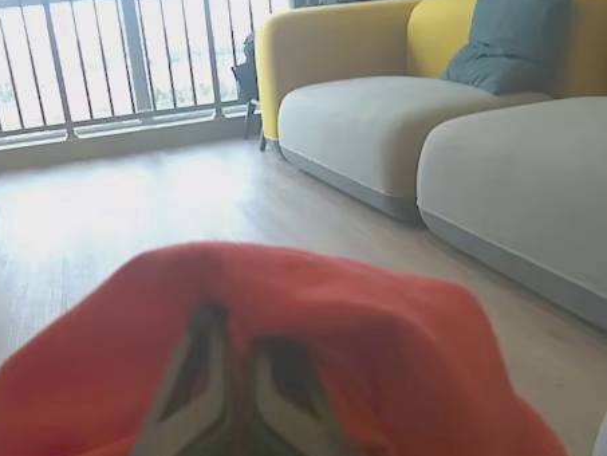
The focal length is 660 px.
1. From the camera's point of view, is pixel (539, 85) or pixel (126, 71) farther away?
Pixel (126, 71).
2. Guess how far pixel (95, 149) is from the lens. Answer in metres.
Approx. 3.30 meters.
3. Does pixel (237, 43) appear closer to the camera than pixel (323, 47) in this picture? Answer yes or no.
No.
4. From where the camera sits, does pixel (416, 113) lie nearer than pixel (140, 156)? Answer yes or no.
Yes.
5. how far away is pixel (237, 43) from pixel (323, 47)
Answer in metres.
Approx. 1.01 meters.
